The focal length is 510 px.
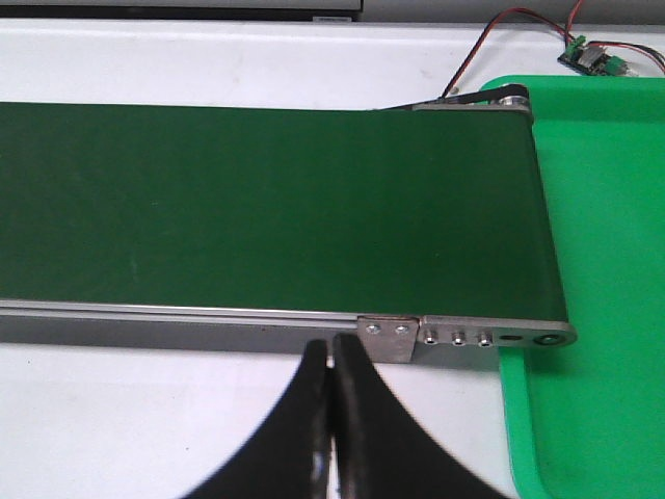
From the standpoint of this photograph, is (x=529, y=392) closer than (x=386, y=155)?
Yes

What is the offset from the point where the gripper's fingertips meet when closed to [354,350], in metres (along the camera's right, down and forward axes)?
(0.002, -0.009, -0.012)

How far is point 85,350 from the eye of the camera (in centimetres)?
34.0

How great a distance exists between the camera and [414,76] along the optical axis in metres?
0.466

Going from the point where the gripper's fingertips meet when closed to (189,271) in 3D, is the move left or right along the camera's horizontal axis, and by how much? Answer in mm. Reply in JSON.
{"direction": "left", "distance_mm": 82}

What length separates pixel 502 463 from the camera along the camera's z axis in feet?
0.976

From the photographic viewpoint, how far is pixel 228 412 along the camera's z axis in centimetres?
31.8

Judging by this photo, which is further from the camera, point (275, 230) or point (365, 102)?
point (365, 102)

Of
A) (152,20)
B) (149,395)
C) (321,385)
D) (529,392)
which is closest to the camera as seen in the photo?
(321,385)

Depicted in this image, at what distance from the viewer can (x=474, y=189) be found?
1.031ft

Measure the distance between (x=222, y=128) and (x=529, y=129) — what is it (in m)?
0.204

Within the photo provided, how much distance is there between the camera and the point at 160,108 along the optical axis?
0.355 metres

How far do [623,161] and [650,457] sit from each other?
0.724 feet

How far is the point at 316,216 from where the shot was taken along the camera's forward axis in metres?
0.307

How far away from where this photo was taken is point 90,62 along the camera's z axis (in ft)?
1.597

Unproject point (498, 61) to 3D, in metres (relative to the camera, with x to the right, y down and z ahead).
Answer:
(0.155, -0.161, 0.471)

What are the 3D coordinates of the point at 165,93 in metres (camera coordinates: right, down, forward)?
(-0.147, -0.130, 0.463)

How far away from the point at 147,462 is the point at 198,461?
0.030m

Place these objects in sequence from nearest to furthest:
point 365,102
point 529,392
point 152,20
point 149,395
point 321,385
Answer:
1. point 321,385
2. point 529,392
3. point 149,395
4. point 365,102
5. point 152,20

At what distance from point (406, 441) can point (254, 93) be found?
427mm

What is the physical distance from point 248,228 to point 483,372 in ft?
0.567

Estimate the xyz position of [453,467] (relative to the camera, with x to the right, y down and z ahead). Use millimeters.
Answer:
(16, 30, 66)

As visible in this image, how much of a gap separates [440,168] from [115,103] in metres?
0.303

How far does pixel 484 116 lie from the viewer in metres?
0.344

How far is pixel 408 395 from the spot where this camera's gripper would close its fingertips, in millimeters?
219

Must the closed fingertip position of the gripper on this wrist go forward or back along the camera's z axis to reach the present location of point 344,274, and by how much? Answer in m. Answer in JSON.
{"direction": "forward", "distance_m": 0.170}

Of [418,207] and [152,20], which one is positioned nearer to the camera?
[418,207]
